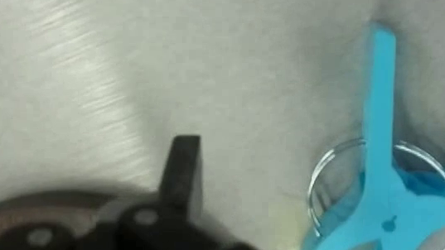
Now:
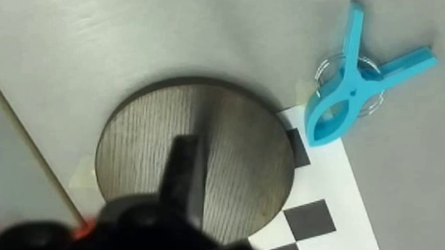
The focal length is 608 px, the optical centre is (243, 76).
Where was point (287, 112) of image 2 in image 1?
out of view
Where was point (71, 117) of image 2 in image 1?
out of view
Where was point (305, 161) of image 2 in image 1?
out of view
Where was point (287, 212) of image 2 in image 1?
out of view
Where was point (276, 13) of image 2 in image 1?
[217, 56]
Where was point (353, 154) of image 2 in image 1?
out of view
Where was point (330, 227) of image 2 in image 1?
out of view
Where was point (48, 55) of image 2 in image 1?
out of view
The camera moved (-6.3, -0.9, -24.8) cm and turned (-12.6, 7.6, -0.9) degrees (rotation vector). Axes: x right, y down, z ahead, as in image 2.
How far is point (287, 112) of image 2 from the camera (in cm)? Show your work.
Same point in image 1: out of view, so can't triangulate
Depth ≈ 50.2 cm
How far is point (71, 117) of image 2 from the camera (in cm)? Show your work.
Same point in image 1: out of view, so can't triangulate
Depth ≈ 50.4 cm
